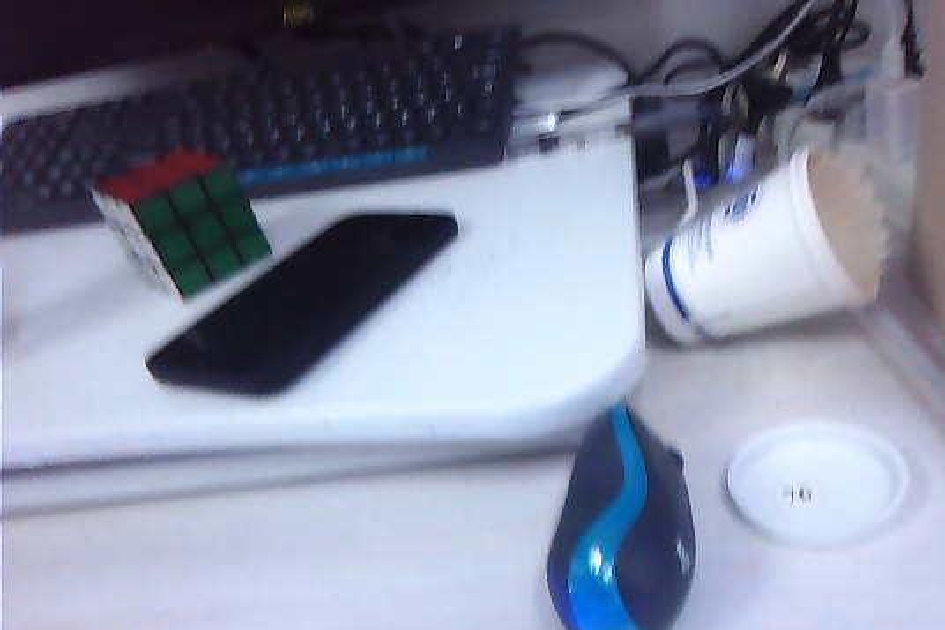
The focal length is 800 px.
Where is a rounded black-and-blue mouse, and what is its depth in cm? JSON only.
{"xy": [621, 533], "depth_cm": 25.0}
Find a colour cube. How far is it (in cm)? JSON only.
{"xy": [178, 223], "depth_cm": 42.1}
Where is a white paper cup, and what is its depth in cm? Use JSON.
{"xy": [767, 247], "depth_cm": 34.5}
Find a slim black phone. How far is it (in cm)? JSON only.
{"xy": [304, 300], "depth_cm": 38.4}
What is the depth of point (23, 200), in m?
0.59
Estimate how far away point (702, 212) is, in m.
0.39
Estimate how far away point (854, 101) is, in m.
0.51
